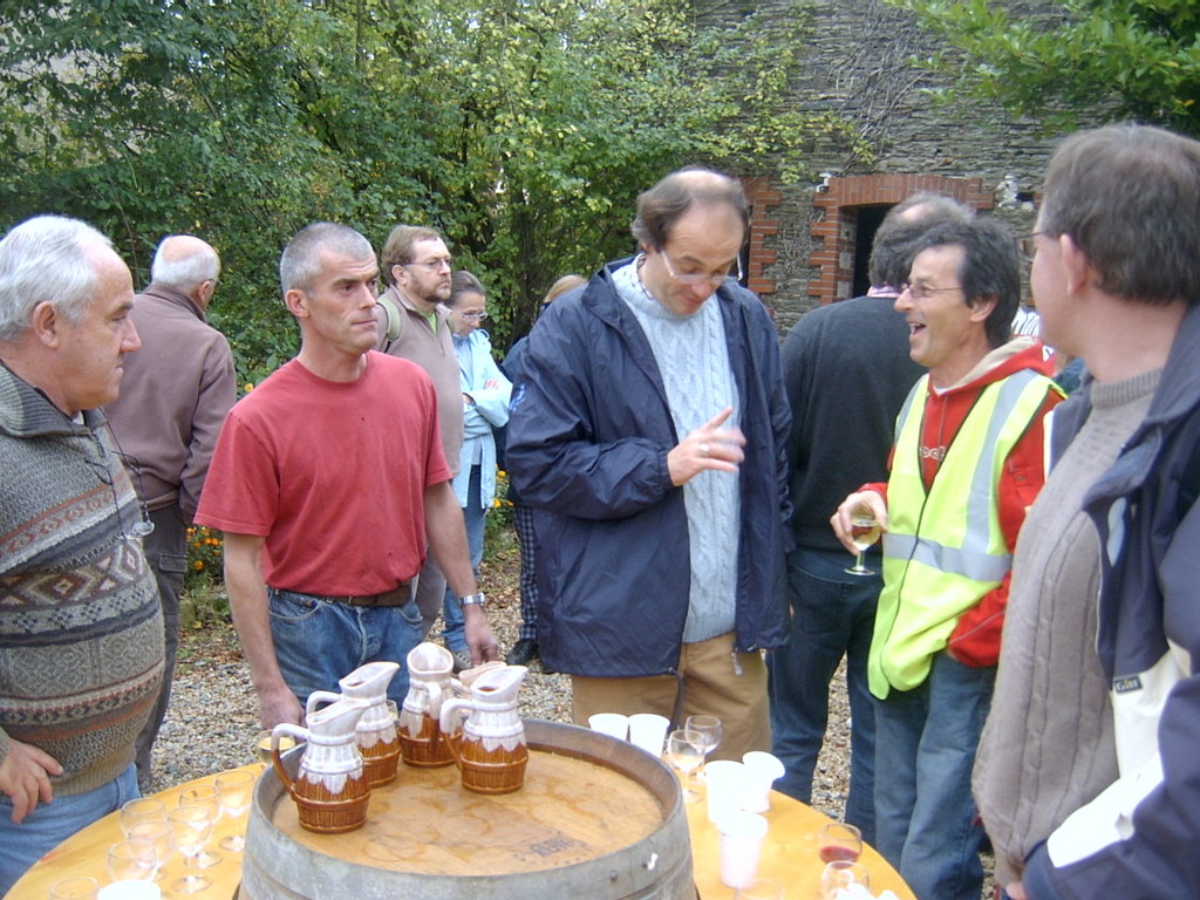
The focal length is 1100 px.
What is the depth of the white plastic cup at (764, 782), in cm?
241.2
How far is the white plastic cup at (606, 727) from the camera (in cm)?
257.6
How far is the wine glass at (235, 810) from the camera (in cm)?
236.1
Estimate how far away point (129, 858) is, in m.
2.029
